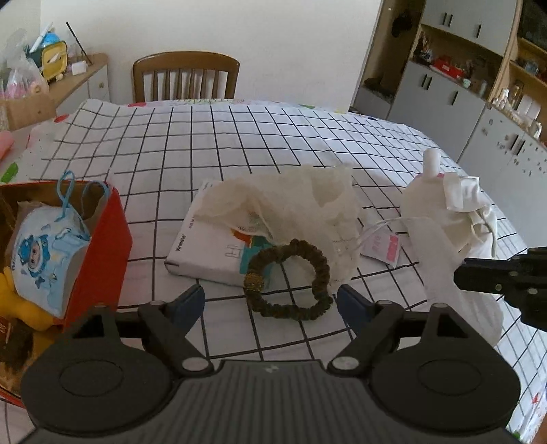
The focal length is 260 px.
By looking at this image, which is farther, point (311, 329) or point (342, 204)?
point (342, 204)

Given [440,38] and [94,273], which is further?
[440,38]

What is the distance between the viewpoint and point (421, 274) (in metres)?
0.260

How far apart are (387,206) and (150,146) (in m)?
0.361

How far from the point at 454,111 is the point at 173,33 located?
7.340 feet

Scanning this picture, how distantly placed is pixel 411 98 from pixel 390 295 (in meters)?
2.669

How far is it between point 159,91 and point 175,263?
1090mm

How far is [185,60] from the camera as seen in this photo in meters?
0.854

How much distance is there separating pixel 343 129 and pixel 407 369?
0.535 meters

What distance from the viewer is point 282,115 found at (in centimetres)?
49.9

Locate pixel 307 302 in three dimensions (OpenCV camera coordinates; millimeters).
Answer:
(32, 65, 215)

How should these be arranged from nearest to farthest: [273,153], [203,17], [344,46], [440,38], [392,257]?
[392,257] < [273,153] < [203,17] < [344,46] < [440,38]

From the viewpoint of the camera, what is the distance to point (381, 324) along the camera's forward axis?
0.079m

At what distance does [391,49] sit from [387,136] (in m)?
2.912

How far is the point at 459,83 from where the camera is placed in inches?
60.74

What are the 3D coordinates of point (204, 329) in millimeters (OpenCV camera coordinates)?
(-52, 79, 183)

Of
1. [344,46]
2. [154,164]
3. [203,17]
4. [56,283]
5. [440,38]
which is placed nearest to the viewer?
[56,283]

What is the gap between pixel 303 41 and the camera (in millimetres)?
1008

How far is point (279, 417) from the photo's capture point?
42 mm

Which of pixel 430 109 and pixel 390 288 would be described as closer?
pixel 390 288

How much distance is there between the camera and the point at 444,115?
1787 mm

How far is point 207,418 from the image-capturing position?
4.1 cm

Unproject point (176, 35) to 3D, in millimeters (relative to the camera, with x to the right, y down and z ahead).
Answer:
(-409, -836, 819)
